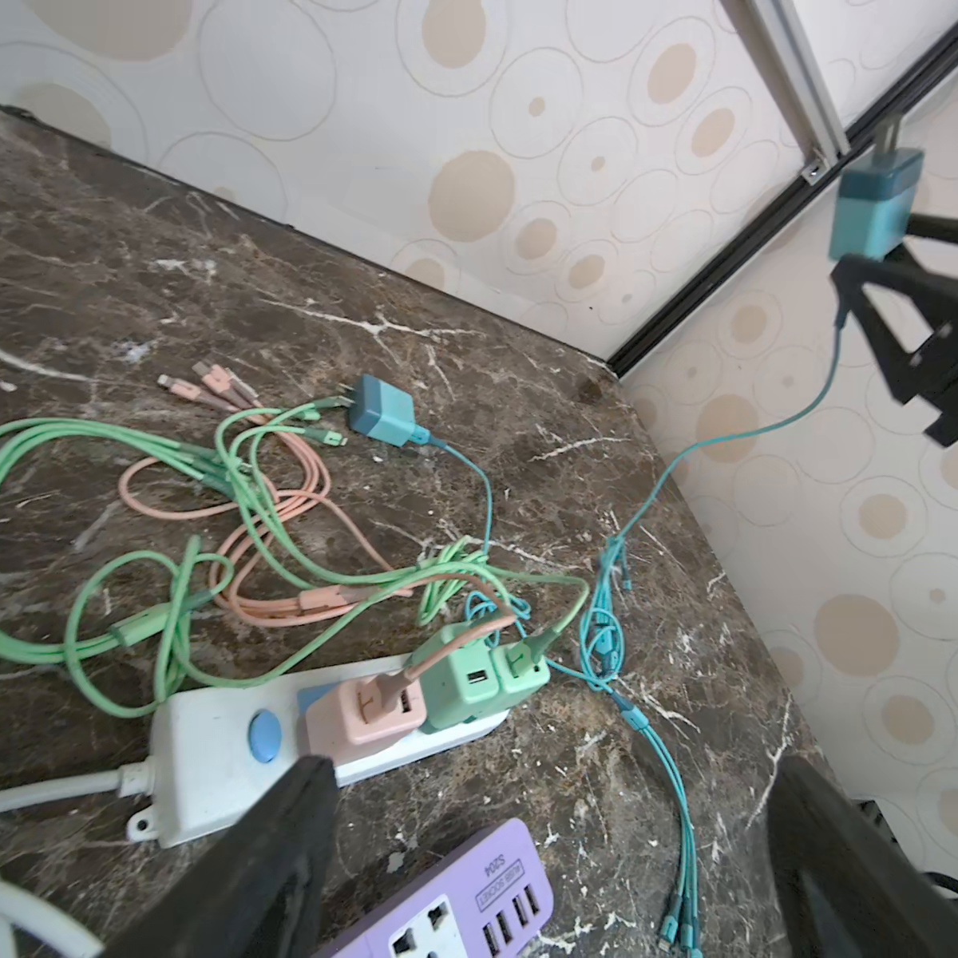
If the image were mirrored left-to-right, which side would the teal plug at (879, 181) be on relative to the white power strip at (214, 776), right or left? left
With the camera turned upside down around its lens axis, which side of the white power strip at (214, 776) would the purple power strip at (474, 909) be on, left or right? left
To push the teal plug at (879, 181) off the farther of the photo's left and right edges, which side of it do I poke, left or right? right
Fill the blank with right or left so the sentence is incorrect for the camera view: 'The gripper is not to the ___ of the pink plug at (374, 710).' right
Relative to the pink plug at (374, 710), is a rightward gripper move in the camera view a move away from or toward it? away from
